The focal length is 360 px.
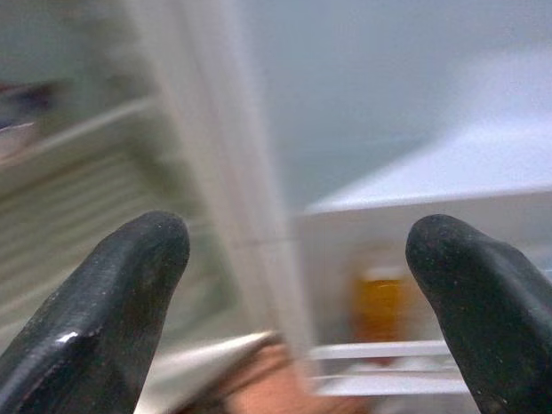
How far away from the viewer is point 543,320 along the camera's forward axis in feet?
0.189

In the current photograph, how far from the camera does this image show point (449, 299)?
83 millimetres

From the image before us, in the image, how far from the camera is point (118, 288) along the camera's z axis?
0.064 m

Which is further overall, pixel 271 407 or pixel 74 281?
pixel 271 407

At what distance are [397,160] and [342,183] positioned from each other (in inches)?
2.11

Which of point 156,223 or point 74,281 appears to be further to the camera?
point 156,223

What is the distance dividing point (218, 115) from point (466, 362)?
12.46 inches

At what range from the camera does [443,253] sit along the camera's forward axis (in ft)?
0.277

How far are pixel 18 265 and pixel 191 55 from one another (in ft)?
1.231

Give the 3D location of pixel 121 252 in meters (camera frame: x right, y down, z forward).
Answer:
(-0.031, 0.009, 0.072)

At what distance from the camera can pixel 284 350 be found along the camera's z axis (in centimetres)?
64.6

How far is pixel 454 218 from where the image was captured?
90mm

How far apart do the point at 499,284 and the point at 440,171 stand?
0.252m

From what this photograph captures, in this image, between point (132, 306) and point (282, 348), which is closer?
point (132, 306)

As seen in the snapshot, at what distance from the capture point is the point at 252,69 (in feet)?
0.929

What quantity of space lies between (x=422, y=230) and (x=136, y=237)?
0.070 m

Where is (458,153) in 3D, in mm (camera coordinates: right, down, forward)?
(155, -46, 306)

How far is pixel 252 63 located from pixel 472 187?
0.195 metres

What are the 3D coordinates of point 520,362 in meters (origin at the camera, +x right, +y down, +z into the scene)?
(0.042, 0.027, 0.061)

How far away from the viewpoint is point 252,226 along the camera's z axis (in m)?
0.452

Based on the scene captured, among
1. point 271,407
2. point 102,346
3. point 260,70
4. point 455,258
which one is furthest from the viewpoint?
point 271,407

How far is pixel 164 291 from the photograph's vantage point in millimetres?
87

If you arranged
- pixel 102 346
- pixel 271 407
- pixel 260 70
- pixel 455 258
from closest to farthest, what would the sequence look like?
pixel 102 346 < pixel 455 258 < pixel 260 70 < pixel 271 407
